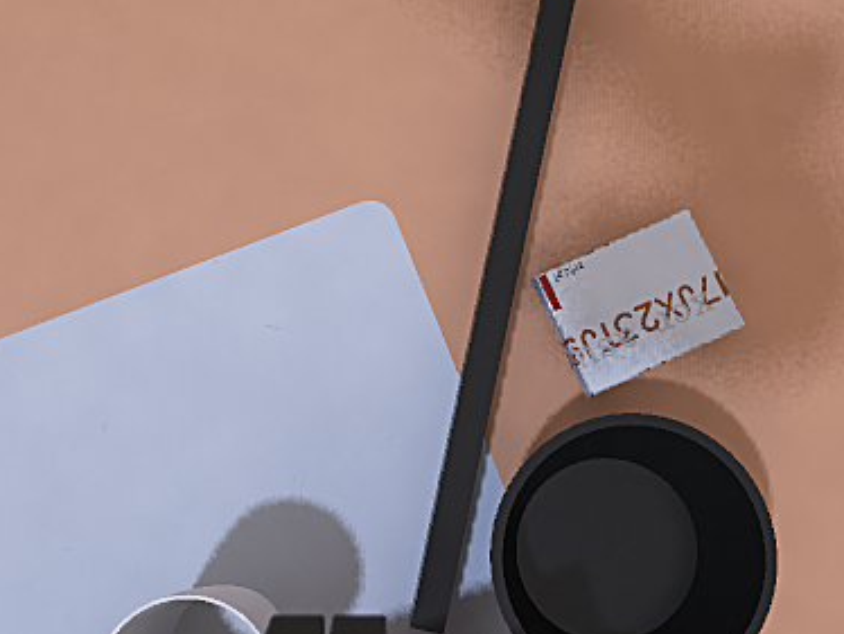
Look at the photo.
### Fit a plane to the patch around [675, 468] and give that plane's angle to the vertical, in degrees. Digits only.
18

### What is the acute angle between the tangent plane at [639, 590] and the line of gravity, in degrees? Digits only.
90

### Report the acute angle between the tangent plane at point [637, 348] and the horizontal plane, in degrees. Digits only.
0

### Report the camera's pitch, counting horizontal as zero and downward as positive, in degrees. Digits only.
80

